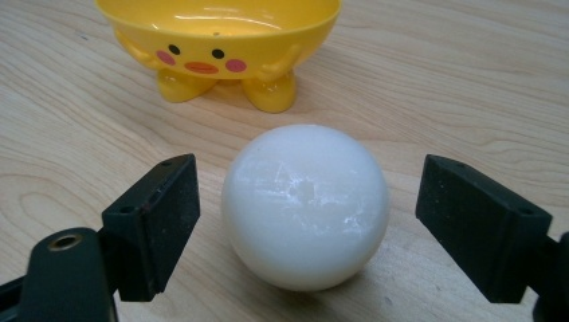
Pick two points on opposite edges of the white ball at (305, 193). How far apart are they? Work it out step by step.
Physical size ≈ 6.5 cm
Edge pixels: (305, 125), (305, 290)
Apparent size = 290 − 125 = 165 px
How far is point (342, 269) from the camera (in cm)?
10.0
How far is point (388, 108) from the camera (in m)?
0.179
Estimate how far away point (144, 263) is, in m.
0.066
